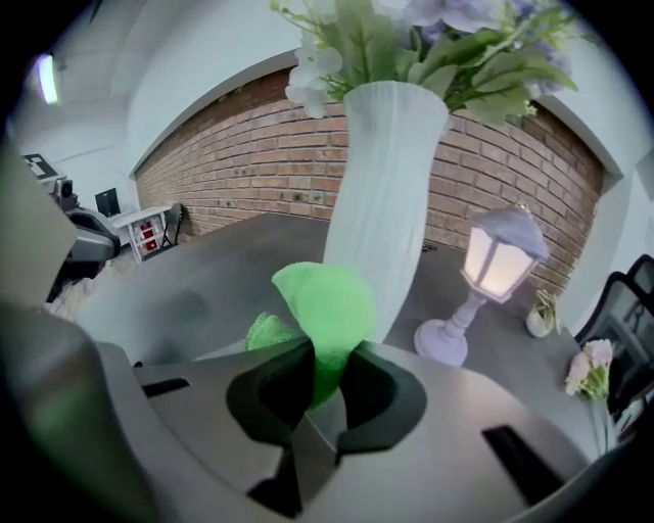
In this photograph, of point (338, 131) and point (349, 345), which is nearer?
point (349, 345)

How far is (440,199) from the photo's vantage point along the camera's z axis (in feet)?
1.507

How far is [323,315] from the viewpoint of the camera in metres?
0.097

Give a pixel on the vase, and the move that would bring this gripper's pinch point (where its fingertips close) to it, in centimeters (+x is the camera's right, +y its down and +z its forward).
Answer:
(382, 194), offset (4.2, -9.8, -1.2)

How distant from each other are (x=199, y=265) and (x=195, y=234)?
1.265 meters

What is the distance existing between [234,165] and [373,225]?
3.137ft

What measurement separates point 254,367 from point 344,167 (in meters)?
0.635

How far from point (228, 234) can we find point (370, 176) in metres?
0.520

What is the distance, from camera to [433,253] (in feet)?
1.433

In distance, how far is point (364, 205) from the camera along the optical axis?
0.338 ft

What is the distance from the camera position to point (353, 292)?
0.102 meters

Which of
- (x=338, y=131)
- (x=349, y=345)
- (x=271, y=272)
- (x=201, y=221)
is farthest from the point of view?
(x=201, y=221)

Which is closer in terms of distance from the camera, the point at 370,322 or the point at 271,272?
the point at 370,322

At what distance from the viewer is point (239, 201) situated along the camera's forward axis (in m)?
0.784

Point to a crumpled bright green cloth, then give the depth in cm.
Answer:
(324, 296), 10.2 cm

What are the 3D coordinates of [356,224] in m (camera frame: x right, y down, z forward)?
(0.019, -0.028, 0.111)

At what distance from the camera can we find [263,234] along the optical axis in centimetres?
47.0

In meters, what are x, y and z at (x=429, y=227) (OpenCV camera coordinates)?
(0.375, -0.134, 0.515)

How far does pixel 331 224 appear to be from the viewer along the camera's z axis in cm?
13.3
